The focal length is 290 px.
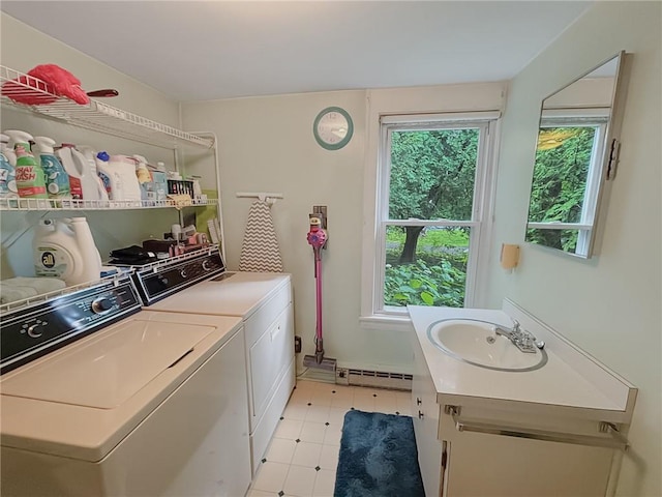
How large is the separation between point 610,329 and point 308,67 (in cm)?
179

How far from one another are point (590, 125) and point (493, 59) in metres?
0.68

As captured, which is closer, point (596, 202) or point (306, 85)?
point (596, 202)

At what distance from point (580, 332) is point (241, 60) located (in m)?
1.99

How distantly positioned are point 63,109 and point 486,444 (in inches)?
81.7

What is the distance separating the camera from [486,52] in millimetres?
1450

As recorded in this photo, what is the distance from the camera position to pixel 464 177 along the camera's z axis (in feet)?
6.63

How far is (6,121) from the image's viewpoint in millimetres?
1175

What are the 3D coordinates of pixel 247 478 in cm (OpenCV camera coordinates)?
(-40, 112, 142)

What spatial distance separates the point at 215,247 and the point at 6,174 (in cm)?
118

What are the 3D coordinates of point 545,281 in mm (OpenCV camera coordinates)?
(994, 151, 1357)

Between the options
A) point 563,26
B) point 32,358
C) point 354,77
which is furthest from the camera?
point 354,77

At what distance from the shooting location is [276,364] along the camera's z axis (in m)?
1.81

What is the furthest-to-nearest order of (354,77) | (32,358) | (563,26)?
(354,77) → (563,26) → (32,358)

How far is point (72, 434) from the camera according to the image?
663mm

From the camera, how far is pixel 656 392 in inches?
33.0

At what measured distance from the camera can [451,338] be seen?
1.51m

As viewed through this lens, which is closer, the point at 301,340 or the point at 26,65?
the point at 26,65

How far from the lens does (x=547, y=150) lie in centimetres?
136

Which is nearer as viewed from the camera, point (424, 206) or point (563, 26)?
point (563, 26)

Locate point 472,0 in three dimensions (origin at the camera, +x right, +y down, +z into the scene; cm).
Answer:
(52, -92, 108)

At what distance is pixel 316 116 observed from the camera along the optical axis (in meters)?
2.02

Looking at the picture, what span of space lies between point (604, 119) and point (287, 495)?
209 cm
